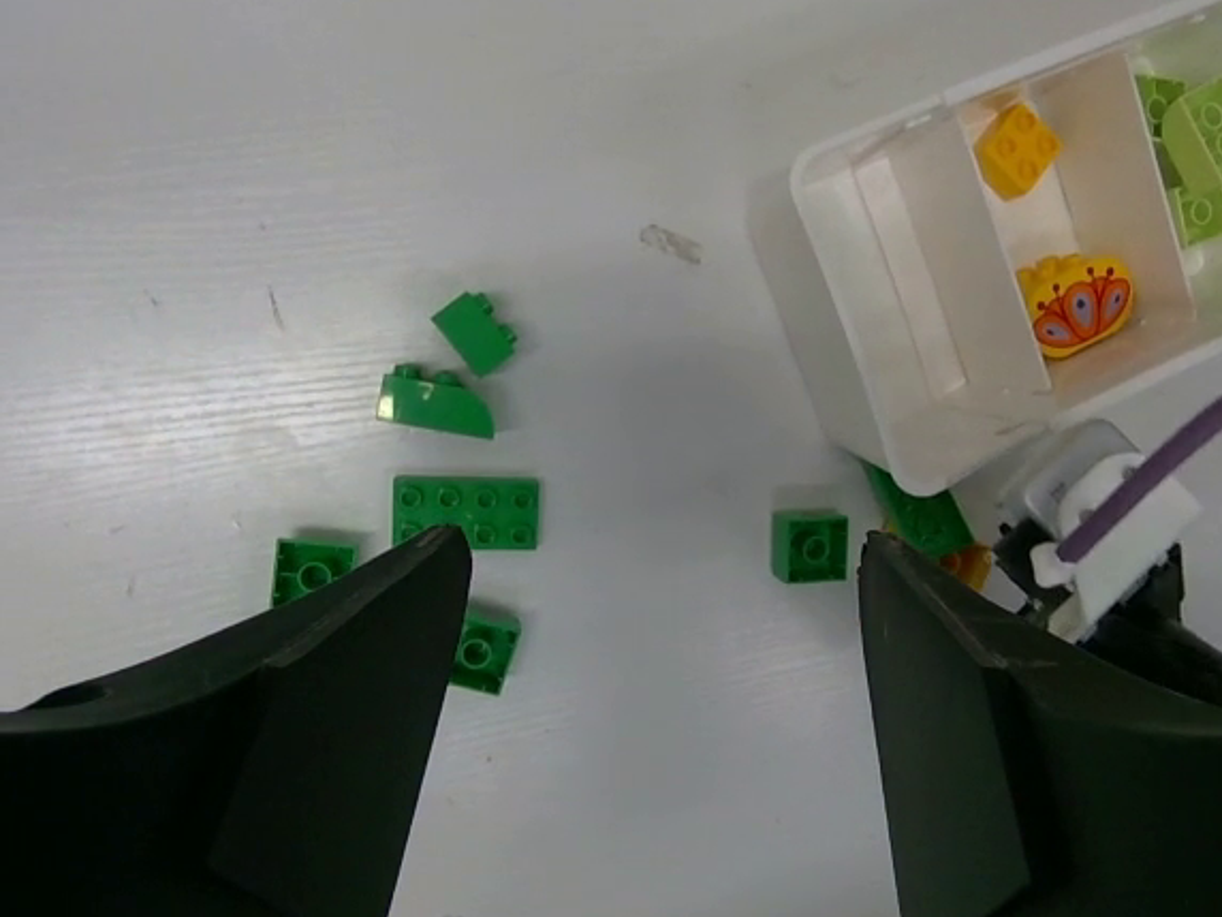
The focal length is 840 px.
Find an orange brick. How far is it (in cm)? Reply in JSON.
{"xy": [1020, 148], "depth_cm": 40.6}
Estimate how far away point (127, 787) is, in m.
0.064
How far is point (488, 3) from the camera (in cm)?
36.0
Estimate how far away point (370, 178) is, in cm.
35.5
